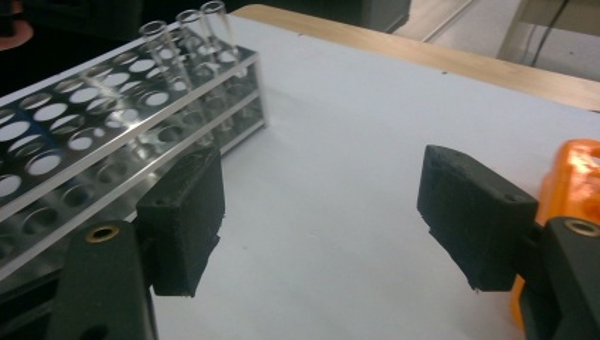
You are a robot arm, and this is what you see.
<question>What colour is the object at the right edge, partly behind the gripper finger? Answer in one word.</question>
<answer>Orange</answer>
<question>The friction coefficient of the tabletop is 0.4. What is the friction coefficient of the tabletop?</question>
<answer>0.4</answer>
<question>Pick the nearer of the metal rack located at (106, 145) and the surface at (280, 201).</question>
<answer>the metal rack located at (106, 145)</answer>
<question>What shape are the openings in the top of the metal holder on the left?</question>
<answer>The openings are round.</answer>
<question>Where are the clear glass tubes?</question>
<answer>In the metal rack</answer>
